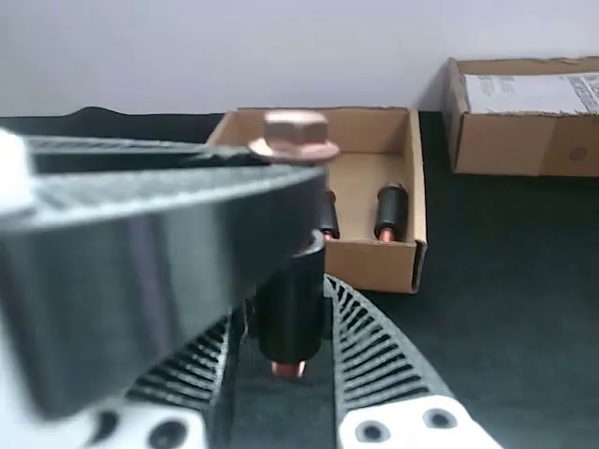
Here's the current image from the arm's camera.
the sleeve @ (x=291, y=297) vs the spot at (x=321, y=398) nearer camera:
The sleeve @ (x=291, y=297).
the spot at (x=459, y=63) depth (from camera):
373 millimetres.
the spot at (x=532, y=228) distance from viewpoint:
285 millimetres.
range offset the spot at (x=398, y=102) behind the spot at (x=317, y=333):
278 millimetres.
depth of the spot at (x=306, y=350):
122 millimetres.
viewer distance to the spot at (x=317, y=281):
116 millimetres.
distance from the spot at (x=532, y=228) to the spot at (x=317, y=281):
227 millimetres.
